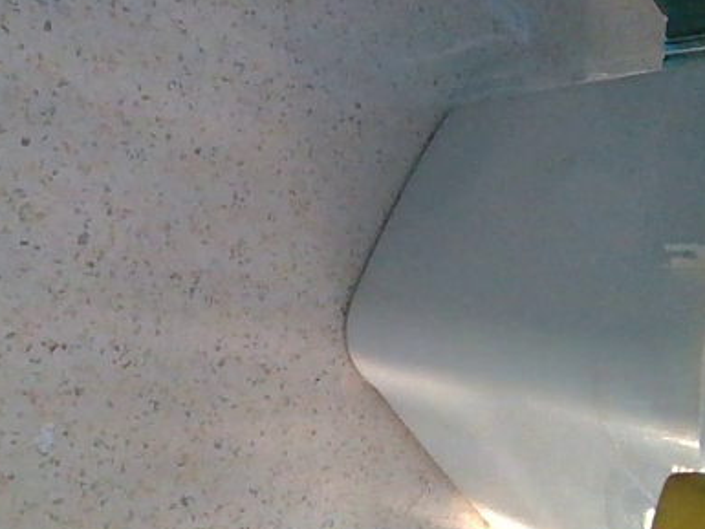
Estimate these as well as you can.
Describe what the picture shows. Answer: A speckled, light-coloured surface meets a smooth, shiny grey object with a rounded corner on the right, with a bit of something yellow at the bottom right.
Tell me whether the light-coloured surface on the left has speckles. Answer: Yes, it is covered in small dark and tan speckles.
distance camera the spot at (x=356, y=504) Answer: 383 mm
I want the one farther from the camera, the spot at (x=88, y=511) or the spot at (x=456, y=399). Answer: the spot at (x=456, y=399)
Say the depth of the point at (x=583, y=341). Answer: 280 mm
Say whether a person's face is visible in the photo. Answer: No, there is no face in view.
